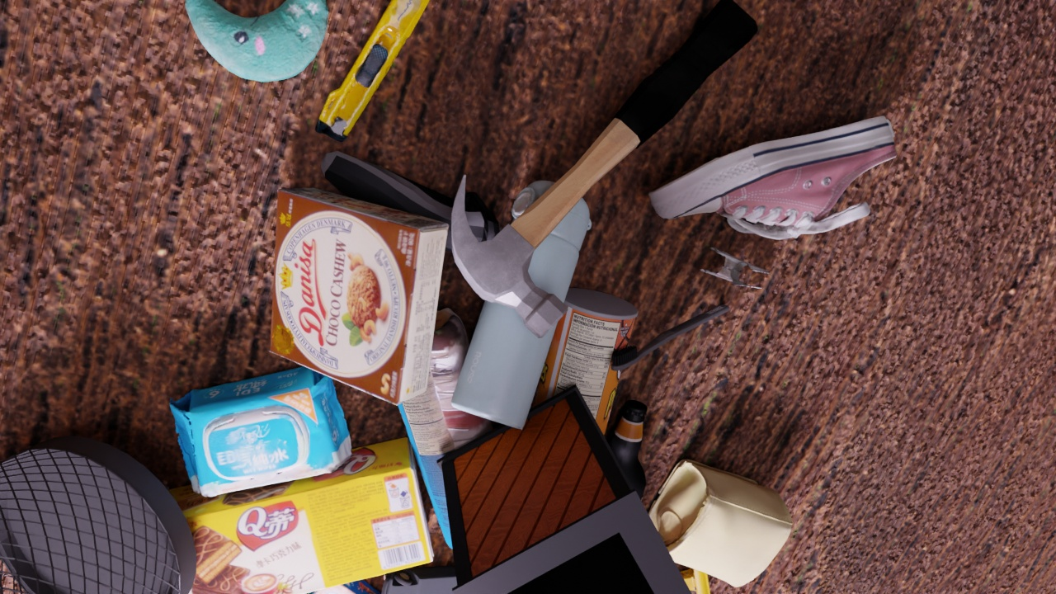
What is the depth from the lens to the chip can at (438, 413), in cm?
70.1
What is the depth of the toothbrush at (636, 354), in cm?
70.6
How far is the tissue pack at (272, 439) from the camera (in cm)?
67.0
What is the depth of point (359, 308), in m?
0.60
